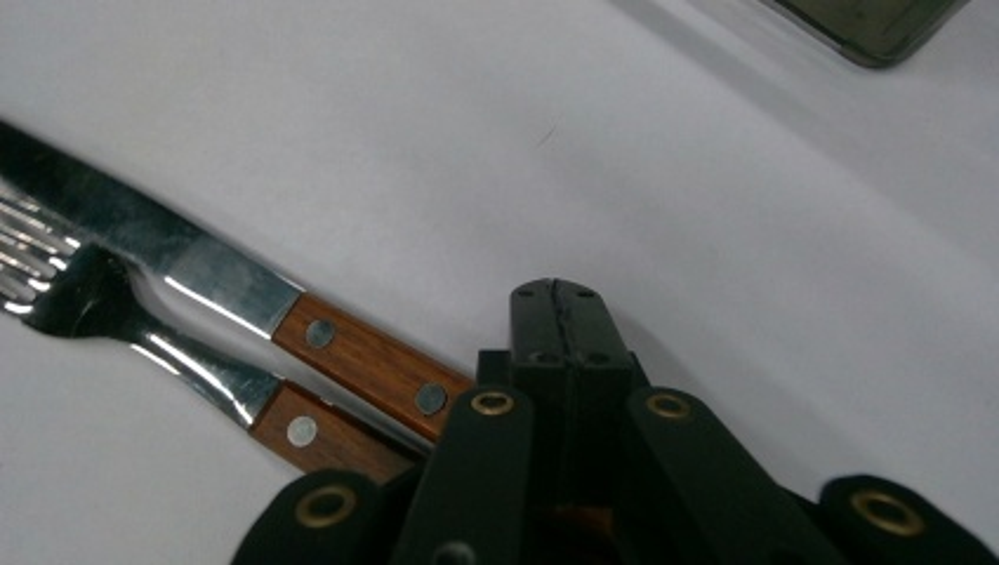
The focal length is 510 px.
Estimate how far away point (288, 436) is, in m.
0.088
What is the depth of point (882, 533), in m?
0.052
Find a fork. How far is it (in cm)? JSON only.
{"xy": [67, 293], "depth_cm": 11.7}
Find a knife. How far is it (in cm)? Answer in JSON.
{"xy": [406, 384], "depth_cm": 8.7}
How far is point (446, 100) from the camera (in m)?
0.134
